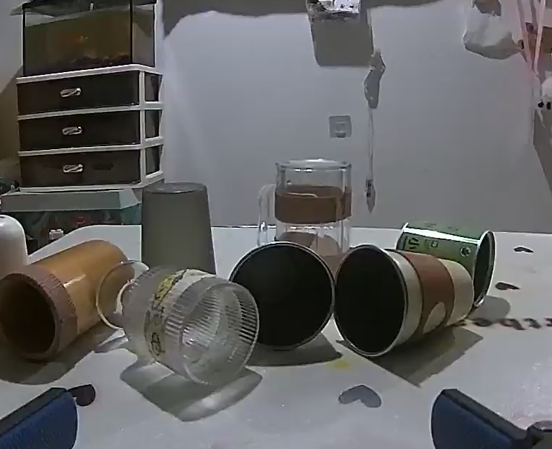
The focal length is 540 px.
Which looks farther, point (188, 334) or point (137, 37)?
point (137, 37)

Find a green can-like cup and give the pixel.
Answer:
(453, 247)

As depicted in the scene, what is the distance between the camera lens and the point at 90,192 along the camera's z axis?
1.167 metres

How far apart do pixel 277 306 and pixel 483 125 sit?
43.28 inches

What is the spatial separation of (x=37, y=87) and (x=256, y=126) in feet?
1.858

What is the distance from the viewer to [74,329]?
386 millimetres

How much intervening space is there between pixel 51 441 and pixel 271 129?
1.306m

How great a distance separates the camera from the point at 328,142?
1376mm

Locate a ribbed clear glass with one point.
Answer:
(193,326)

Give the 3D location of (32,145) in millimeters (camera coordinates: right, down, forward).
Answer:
(-595, -203, 1214)

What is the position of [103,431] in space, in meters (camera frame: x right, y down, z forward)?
(-0.104, 0.124, 0.295)

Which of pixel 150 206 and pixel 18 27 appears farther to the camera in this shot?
pixel 18 27

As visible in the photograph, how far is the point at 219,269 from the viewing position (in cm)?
61.5

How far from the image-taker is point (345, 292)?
0.427m

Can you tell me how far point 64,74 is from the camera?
117.0cm

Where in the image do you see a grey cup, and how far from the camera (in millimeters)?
(178,229), 472 millimeters

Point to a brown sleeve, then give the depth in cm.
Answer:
(432, 285), 39.0 cm

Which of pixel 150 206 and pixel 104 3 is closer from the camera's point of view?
pixel 150 206

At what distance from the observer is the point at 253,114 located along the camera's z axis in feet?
4.524

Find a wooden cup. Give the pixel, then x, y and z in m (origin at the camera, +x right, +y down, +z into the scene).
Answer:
[57, 294], at (-0.161, 0.050, 0.370)

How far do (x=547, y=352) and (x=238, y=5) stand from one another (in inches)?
46.64

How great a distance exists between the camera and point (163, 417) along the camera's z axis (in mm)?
316

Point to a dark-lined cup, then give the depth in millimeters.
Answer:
[282,294], 418 millimeters
